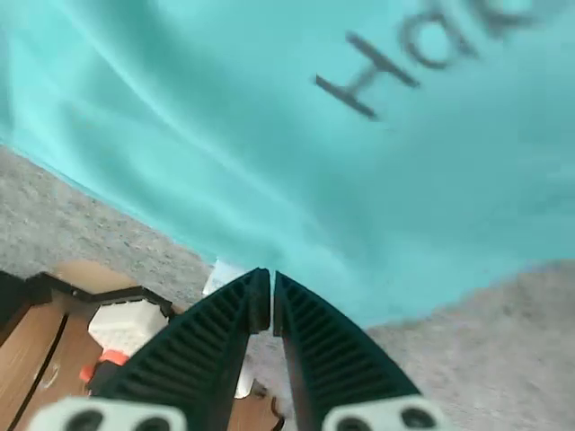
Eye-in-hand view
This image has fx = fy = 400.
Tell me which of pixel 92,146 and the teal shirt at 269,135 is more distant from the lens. pixel 92,146
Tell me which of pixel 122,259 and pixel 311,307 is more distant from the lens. pixel 122,259
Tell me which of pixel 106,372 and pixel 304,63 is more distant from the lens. pixel 106,372
